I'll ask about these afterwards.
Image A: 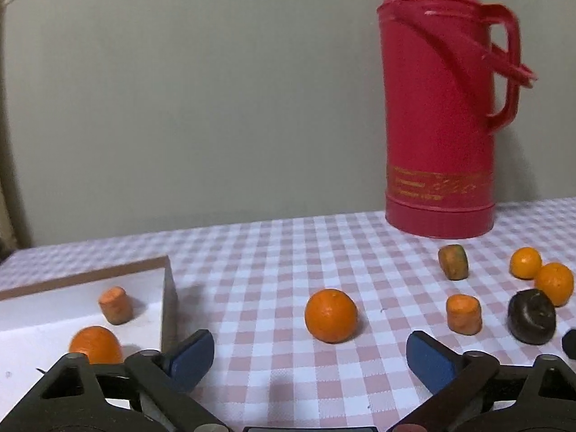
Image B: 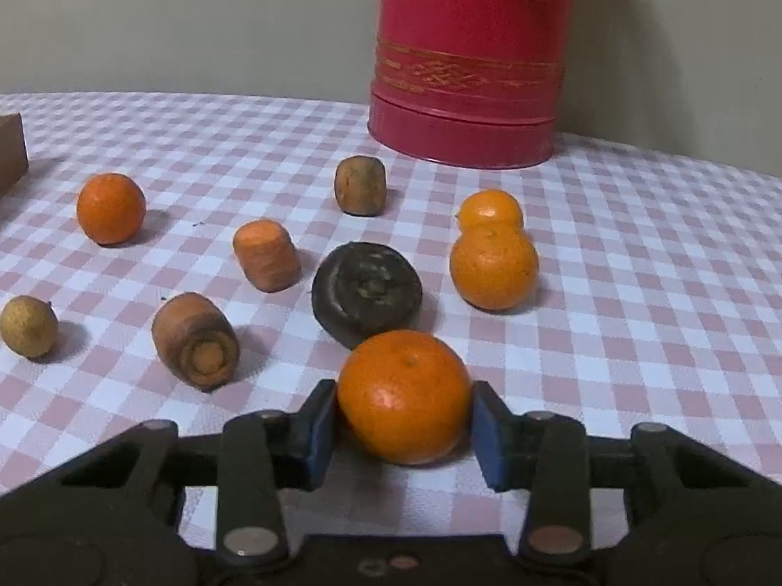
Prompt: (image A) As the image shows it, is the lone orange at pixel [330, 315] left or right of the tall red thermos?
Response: Left.

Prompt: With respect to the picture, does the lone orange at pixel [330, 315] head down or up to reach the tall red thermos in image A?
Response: Up.

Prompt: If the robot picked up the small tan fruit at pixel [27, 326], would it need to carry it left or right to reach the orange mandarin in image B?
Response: Right.

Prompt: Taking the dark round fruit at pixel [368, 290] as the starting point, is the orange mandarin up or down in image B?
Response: Down.

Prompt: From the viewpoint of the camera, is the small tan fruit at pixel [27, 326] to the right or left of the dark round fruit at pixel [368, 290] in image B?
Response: Left.

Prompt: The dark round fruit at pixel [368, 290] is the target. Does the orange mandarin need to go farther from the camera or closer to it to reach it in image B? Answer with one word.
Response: Farther.

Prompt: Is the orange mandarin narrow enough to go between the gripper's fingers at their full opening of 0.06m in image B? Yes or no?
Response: Yes.

